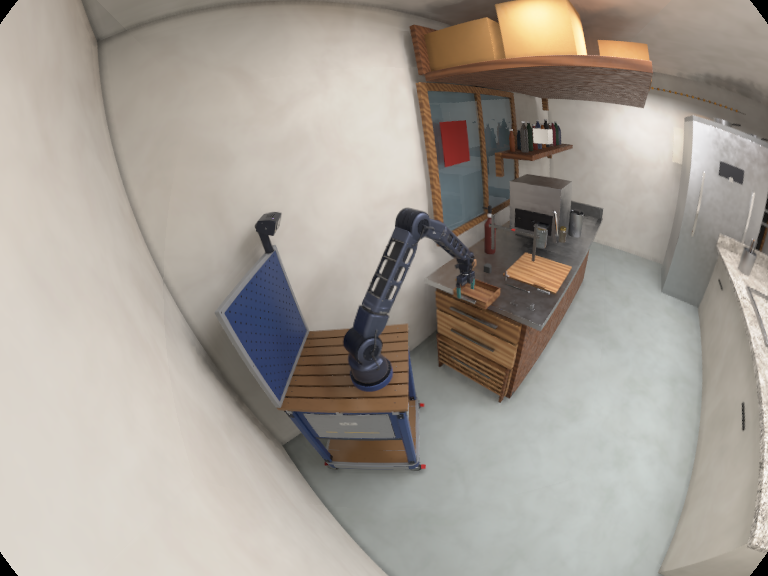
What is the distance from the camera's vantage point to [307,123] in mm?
1261

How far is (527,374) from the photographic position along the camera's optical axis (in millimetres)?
2020

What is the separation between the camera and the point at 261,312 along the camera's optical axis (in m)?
1.16

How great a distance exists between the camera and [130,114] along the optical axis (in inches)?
26.66

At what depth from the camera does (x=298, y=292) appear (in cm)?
157.4

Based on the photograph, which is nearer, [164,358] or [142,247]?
[164,358]

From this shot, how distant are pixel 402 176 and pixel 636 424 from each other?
2.55 metres

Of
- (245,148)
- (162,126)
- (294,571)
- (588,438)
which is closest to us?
(294,571)

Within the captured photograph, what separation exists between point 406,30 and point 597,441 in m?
3.16

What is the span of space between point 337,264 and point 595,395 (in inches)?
85.89

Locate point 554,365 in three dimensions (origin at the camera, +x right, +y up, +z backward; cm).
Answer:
(144.4, -65.6, -201.6)

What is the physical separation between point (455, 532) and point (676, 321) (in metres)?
3.12

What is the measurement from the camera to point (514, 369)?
1.71 m

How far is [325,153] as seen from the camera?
1394 mm

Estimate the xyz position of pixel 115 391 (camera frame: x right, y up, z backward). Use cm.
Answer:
(-41.0, -15.8, -26.7)

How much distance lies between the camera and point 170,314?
2.953 feet

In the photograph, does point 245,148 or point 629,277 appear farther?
point 629,277

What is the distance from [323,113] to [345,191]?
477 mm

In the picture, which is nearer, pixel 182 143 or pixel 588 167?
pixel 182 143

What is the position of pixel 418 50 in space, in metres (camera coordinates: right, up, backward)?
(0.223, 1.537, -1.352)

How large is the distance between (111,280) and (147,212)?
2.306 ft

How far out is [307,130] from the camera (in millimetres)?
1277

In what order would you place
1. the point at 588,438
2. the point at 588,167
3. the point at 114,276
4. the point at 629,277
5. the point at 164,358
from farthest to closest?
the point at 588,167, the point at 629,277, the point at 588,438, the point at 164,358, the point at 114,276
